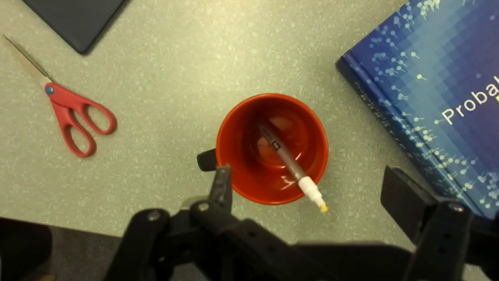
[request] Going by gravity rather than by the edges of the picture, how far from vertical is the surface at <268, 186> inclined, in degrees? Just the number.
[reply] 4
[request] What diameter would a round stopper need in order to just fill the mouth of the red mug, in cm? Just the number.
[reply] 8.2
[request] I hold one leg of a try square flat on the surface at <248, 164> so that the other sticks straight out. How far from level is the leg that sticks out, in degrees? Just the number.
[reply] 8
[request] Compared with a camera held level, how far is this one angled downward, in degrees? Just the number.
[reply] 77
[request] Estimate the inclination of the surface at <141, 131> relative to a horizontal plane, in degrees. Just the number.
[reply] 0
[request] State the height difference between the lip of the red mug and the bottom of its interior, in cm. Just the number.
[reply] 8.2
